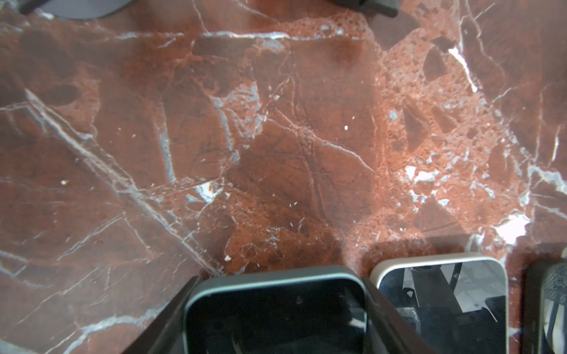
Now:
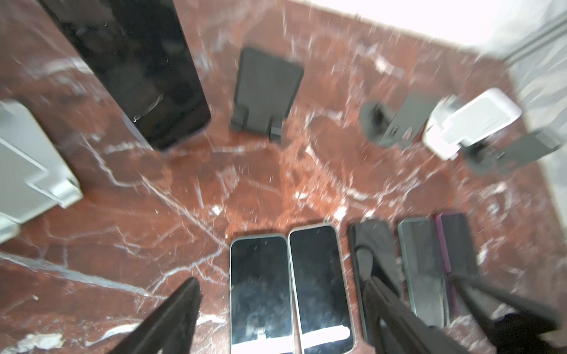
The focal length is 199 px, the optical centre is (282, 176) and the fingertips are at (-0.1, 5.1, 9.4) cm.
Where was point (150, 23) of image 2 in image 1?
out of view
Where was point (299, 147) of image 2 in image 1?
[435, 40]
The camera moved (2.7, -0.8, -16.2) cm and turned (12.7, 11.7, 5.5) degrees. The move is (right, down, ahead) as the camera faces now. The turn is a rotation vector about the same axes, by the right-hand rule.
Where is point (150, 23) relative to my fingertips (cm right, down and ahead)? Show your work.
Match in image 1: out of view, so can't triangulate
Depth ≈ 14.5 cm
Right of the camera ≈ -9.7 cm
Down from the camera ≈ -10.4 cm
From the fingertips = (right, down, depth) - fingertips = (-9.7, -10.4, 14.5) - (-0.1, 5.1, 9.4) = (-9.6, -15.5, 5.1) cm
Would closing now pinch that exact spot? no
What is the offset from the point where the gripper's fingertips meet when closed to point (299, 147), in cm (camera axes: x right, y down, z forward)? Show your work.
Match in image 1: (435, 40)
Lens distortion: small
Corrected for the turn = (435, 40) rotated by (-12.7, -11.7, -5.5) degrees = (358, 98)
Shift in x = 358 - 299 = 59 px
Pixels from centre = 358 - 282 = 76 px
Depth = (focal length × move right - pixels from centre × move ahead) / shift = (199 × 2.7 - 76 × (-16.2)) / 59 = (537.3 - (-1231.2)) / 59 = 1768.5 / 59 = 30.0 cm
Right of the camera ≈ 2.6 cm
Down from the camera ≈ -4.1 cm
From the fingertips = (right, down, depth) - fingertips = (2.6, -4.1, 30.0) - (-0.1, 5.1, 9.4) = (2.7, -9.2, 20.6) cm
Would closing now pinch that exact spot? no
